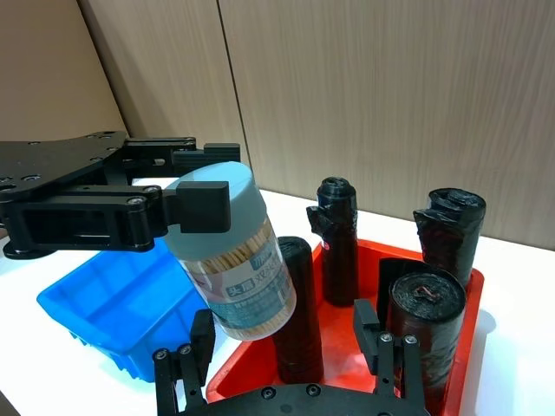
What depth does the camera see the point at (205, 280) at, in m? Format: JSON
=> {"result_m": 0.152}
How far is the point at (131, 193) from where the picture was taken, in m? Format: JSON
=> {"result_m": 0.132}
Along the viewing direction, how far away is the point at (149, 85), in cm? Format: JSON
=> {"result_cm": 76.0}
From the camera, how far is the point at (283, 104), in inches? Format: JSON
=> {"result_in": 23.0}
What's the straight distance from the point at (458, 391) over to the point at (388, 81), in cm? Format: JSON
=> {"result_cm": 37.8}
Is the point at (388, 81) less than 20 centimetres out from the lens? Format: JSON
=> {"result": false}
